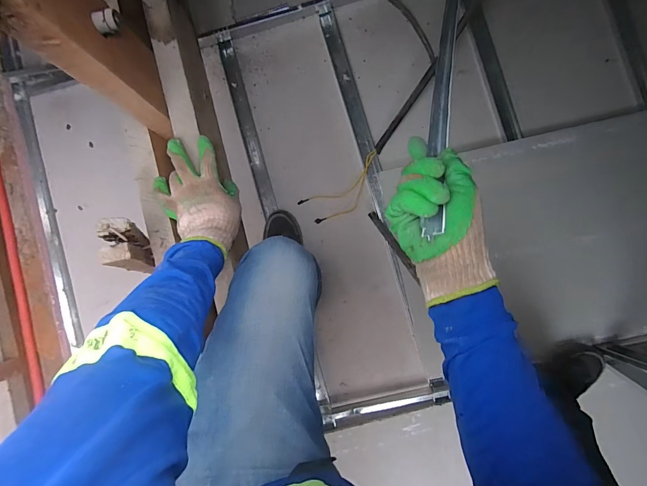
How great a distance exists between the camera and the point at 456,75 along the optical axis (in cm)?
99.3

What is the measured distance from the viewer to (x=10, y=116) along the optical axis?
1.024m

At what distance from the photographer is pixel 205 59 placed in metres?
1.022

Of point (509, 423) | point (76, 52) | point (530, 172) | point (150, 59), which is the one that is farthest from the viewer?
point (530, 172)

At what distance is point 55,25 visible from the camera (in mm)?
332

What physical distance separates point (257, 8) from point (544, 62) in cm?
94.1

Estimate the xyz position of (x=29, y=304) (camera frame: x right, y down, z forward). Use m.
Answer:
(-0.852, 0.176, 1.016)

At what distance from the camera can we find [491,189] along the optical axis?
981mm

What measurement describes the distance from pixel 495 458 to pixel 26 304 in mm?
1237

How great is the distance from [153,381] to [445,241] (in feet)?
0.878

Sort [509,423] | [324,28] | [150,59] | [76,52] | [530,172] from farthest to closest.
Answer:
[324,28] → [530,172] → [150,59] → [76,52] → [509,423]

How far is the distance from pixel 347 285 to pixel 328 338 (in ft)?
0.546

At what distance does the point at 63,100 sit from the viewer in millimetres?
1016

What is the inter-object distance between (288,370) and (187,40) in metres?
0.597

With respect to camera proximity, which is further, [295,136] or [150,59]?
[295,136]

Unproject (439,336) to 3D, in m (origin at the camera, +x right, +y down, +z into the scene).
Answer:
(0.117, 0.093, 0.338)

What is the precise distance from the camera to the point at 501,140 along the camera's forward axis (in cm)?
97.0

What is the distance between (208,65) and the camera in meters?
1.029

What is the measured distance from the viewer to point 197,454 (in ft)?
1.291

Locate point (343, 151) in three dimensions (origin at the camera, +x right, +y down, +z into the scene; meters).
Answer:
(0.062, -0.278, 0.992)

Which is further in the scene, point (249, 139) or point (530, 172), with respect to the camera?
point (249, 139)

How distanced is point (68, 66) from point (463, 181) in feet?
1.514

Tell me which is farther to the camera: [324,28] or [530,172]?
[324,28]
